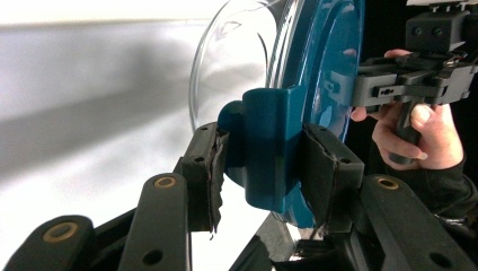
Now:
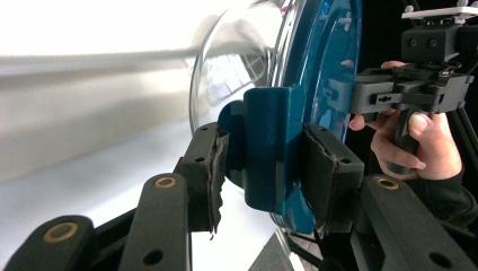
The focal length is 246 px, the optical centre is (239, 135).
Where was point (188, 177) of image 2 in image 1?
on the gripper
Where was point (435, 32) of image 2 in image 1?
moved
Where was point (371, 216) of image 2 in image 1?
on the gripper
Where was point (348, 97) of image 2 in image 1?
moved
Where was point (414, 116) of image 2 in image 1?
moved
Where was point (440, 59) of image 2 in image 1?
moved
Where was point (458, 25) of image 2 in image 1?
moved
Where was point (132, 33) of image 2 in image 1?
out of view
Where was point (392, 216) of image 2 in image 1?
on the gripper
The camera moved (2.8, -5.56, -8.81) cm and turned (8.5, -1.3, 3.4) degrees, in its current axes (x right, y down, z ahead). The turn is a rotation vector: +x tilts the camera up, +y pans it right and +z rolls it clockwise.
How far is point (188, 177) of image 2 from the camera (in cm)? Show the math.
In image 1: it moves with the camera, so can't triangulate
Depth ~ 7.4 cm
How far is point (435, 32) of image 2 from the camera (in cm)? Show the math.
In image 1: it moved, so can't triangulate
Depth ~ 21.8 cm
